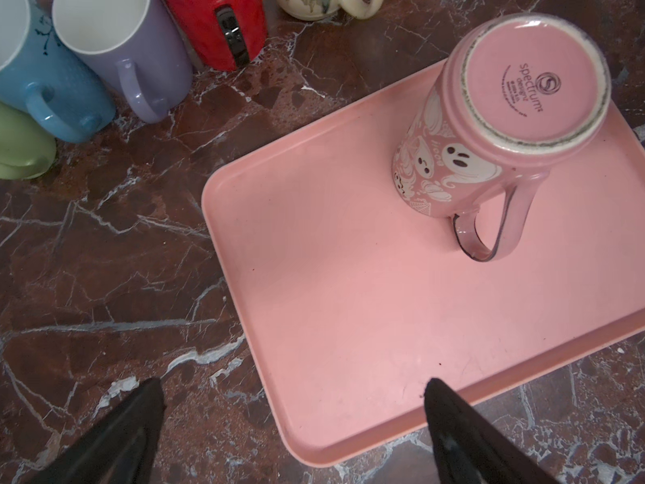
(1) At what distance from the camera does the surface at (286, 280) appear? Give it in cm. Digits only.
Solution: 25.7
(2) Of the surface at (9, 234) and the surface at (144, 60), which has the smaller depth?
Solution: surface at (144, 60)
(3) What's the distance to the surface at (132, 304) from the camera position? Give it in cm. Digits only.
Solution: 25.6
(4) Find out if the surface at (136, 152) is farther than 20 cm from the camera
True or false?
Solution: True
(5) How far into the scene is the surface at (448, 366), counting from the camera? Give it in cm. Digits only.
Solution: 24.9
